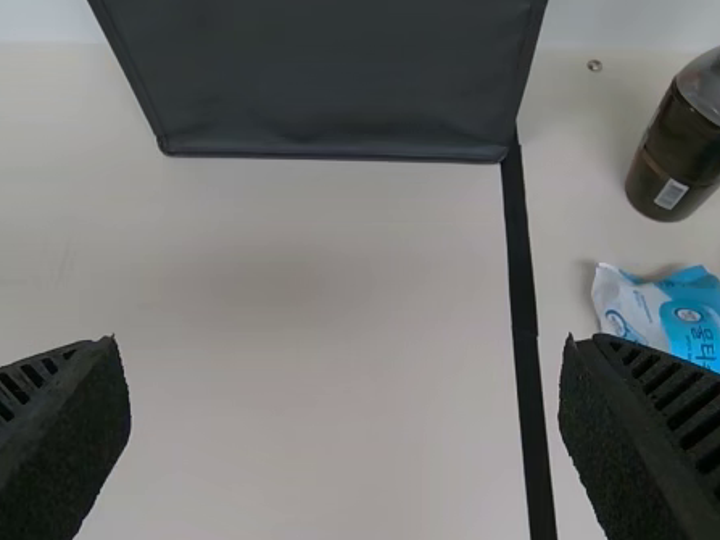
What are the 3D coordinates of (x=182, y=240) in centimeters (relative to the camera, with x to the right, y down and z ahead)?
(-13.9, -2.2, 50.9)

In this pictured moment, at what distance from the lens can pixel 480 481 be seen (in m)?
0.41

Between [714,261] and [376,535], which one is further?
[714,261]

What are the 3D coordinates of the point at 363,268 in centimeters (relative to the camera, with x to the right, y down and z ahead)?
(0.3, -0.1, 49.4)

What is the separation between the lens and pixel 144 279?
49.4 cm

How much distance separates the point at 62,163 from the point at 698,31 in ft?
1.89

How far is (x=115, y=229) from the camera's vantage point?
0.52 metres

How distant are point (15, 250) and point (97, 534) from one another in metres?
0.24

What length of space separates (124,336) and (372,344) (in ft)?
0.60

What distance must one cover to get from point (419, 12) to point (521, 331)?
0.23 m

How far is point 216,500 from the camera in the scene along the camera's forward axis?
413 millimetres

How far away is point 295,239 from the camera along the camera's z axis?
0.51m

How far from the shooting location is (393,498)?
1.344 ft

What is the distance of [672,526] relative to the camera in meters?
0.07

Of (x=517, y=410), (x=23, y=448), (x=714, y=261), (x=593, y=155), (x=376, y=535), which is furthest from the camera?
(x=593, y=155)

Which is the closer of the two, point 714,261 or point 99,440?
point 99,440

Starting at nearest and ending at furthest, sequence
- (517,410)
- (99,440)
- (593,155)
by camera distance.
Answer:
(99,440) < (517,410) < (593,155)

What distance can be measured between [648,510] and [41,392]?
0.09 metres

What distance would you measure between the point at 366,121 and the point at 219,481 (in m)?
0.29

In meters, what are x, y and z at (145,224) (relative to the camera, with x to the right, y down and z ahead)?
(-0.171, -0.035, 0.518)

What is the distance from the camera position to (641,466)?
0.08 metres

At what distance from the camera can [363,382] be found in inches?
17.69

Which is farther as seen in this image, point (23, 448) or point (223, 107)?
point (223, 107)
